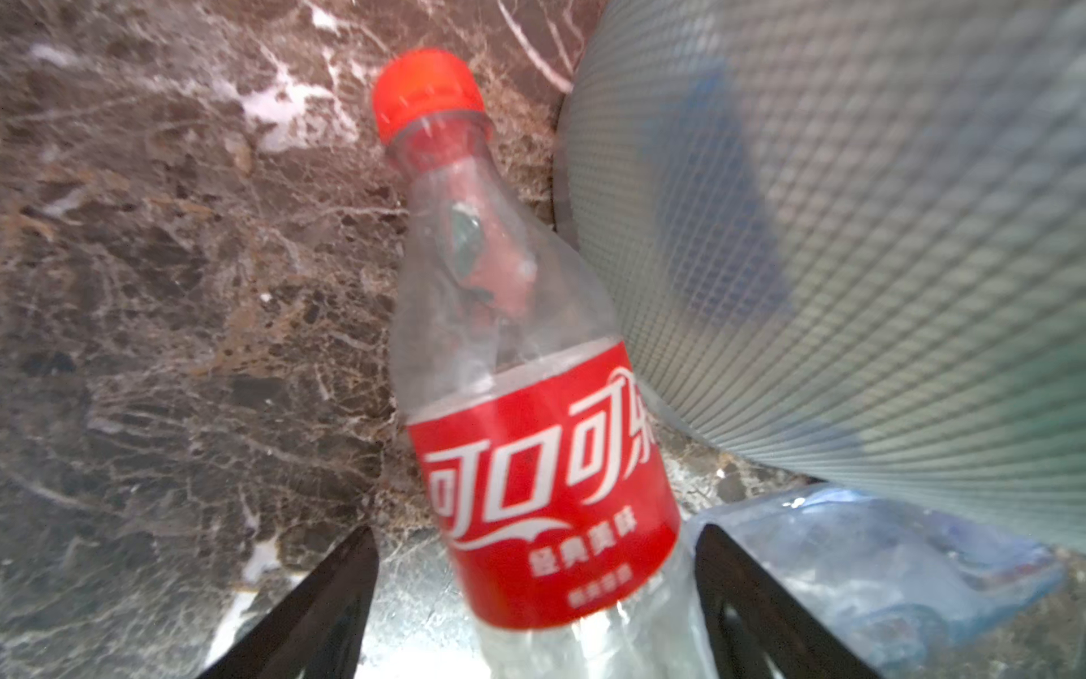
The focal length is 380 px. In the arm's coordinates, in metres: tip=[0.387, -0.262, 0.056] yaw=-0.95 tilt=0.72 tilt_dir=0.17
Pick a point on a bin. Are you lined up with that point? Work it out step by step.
Bin: pixel (851, 236)
Going straight down, the gripper lands at: (528, 548)
Gap right in the image ~ 0.044 m
Gap up in the image ~ 0.062 m
Image right, in the arm's axes = (cos(yaw), sin(yaw)) = (cos(-0.95), sin(-0.95)) = (0.582, -0.813)
Image up, in the arm's axes = (-sin(yaw), cos(yaw)) = (0.813, 0.582)
Move = gap right * image right + gap up * image up = 0.044 * (0.582, -0.813) + 0.062 * (0.813, 0.582) = (0.076, 0.000) m
Goal = tip + move = (0.387, -0.262) + (0.076, 0.000) = (0.463, -0.262) m
Length of the move = sqrt(0.076**2 + 0.000**2) = 0.076 m
Lined up (within 0.02 m)? 0.076 >= 0.02, so no
